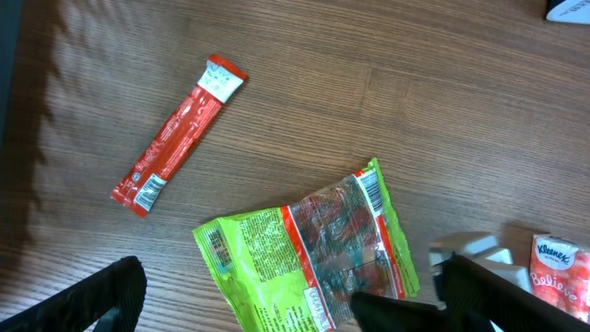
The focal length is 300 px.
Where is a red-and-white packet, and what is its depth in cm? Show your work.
Pixel: (135, 192)
Opposite edges: (127, 206), (230, 63)
Apparent size = √((230 − 127)² + (206 − 63)²) = 176 px
Physical size ≈ 15.2 cm
Depth = focal length × physical size ÷ apparent size = 300 × 15.2 ÷ 176 = 25.9 cm
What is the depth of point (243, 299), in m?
0.263
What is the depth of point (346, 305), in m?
0.269
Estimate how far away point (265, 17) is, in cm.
25.6
